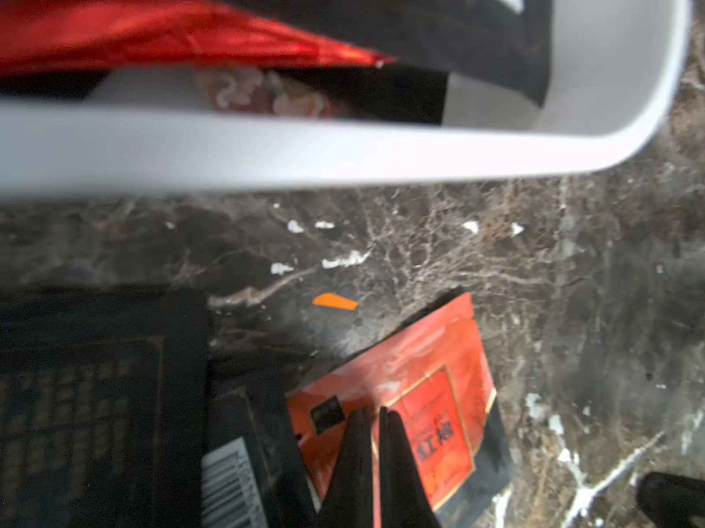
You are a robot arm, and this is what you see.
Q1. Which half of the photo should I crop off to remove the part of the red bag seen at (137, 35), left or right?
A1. left

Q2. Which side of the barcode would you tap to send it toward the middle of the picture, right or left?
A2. left

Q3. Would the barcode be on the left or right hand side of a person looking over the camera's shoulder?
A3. left

